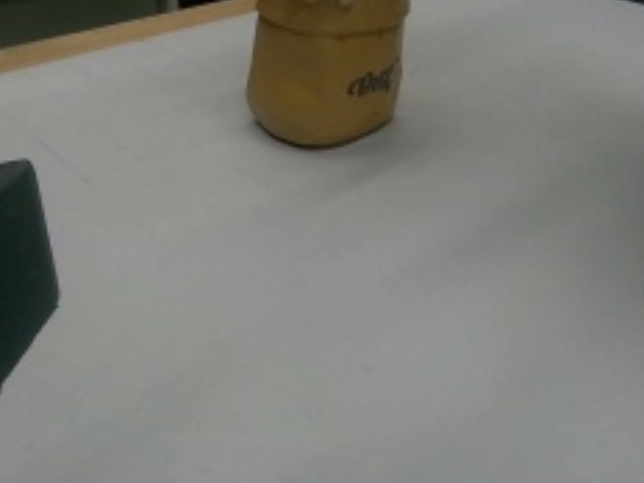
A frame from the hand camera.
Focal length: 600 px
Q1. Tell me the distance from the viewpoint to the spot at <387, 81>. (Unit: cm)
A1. In camera coordinates, the spot at <387, 81> has a depth of 31.0 cm.

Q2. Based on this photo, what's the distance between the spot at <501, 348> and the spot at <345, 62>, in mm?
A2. The spot at <345, 62> lies at a distance from the spot at <501, 348> of about 154 mm.

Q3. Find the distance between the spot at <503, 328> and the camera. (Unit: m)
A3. The estimated depth of the spot at <503, 328> from the camera is 0.214 m.

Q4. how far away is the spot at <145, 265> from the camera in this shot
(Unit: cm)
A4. The spot at <145, 265> has a depth from the camera of 23.4 cm.

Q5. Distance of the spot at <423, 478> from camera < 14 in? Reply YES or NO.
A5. YES.

